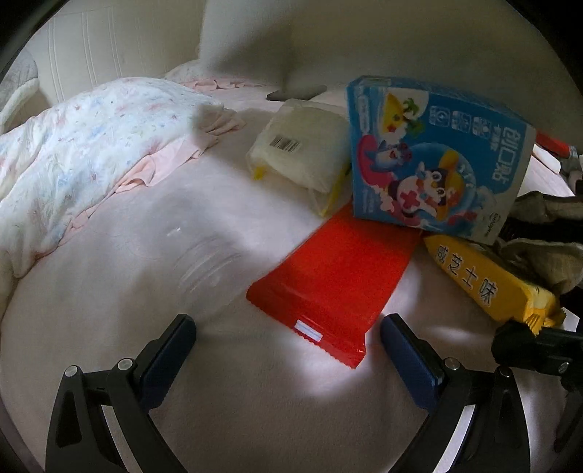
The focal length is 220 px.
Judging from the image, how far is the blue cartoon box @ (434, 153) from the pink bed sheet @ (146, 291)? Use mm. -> approximately 163 mm
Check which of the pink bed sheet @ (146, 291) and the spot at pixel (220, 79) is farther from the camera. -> the spot at pixel (220, 79)
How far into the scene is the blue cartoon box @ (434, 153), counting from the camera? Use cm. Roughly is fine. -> approximately 8 cm
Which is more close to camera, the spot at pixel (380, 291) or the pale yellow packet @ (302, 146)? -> the spot at pixel (380, 291)
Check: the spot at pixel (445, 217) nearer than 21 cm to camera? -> yes
